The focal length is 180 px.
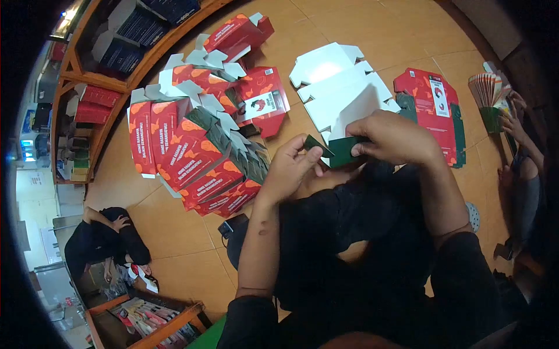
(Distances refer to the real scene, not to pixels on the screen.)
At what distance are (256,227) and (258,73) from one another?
0.48 metres

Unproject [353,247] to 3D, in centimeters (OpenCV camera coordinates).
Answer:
(21.9, 22.8, 51.3)

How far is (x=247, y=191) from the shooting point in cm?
44.9

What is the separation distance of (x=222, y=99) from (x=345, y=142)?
317 mm

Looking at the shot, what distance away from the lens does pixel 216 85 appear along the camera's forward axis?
0.38 metres

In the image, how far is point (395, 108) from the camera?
470mm

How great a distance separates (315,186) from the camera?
1.835 ft

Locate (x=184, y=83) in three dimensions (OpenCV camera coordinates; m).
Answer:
(-0.263, -0.242, 0.367)

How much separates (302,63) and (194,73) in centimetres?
38.2

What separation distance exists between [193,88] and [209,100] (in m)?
0.05

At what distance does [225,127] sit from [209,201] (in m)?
0.20

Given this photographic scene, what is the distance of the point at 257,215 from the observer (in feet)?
0.98

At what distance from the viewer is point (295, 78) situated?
566 mm

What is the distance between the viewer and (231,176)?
391mm

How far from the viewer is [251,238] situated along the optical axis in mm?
314

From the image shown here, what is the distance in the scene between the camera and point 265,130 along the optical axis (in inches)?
21.04

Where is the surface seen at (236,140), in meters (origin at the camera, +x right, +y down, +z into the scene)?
(-0.135, -0.097, 0.476)

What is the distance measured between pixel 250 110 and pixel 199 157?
0.25m
